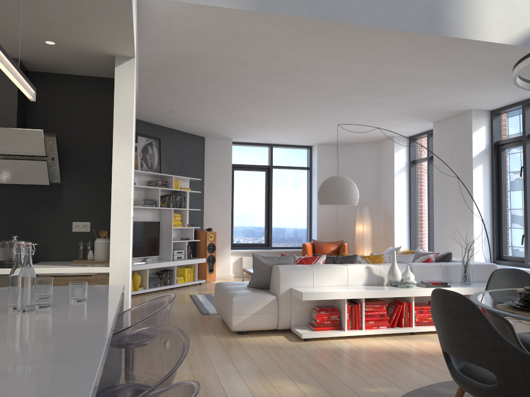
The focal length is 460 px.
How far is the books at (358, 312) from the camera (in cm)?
496.6
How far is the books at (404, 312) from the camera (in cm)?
509.9
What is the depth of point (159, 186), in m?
8.242
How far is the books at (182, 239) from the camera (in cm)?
872.4
